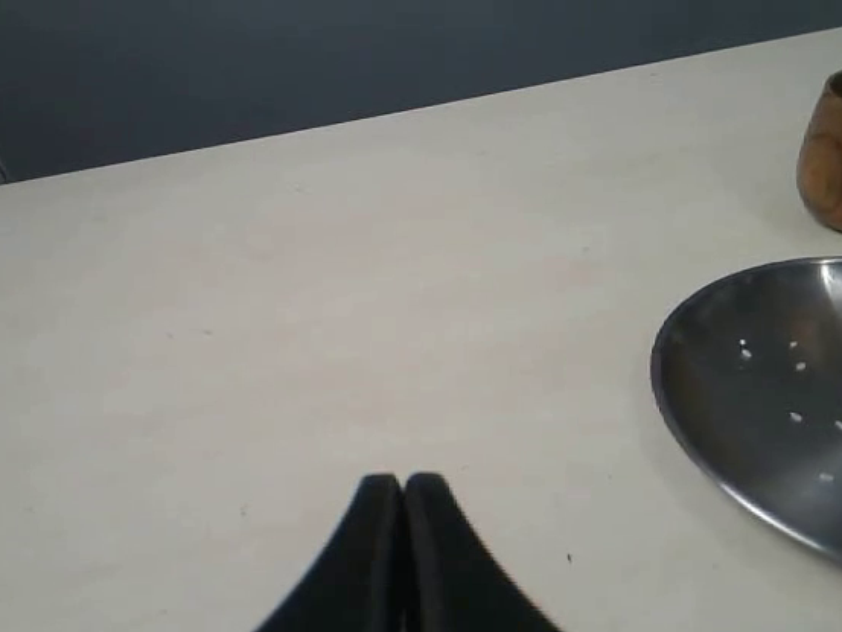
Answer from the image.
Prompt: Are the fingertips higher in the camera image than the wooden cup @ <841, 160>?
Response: no

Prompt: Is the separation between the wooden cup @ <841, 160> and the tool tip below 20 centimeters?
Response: no

